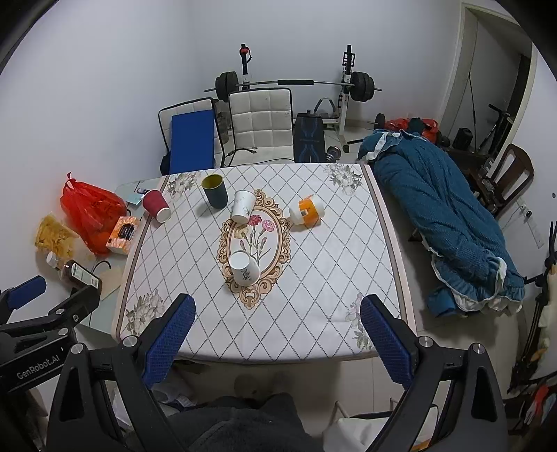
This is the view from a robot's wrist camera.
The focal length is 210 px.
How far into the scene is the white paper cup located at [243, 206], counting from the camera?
25 inches

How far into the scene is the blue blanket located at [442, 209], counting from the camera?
42 inches

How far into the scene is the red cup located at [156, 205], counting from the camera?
26 inches

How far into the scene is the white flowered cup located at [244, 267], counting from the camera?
20 inches

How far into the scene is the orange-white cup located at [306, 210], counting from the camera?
24 inches

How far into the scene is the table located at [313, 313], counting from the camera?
20 inches

